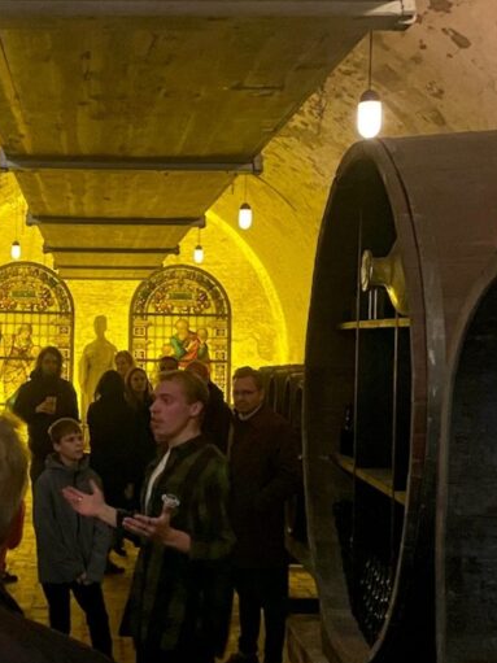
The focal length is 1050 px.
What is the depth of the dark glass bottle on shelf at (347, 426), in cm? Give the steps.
Edges: (349, 403), (347, 456)
Actual size ≈ 19.1 cm
Size in the image = √((349 − 347)² + (456 − 403)²) = 53 px
Depth = focal length × actual size / size in the image = 1050 × 19.1 / 53 = 378.4 cm
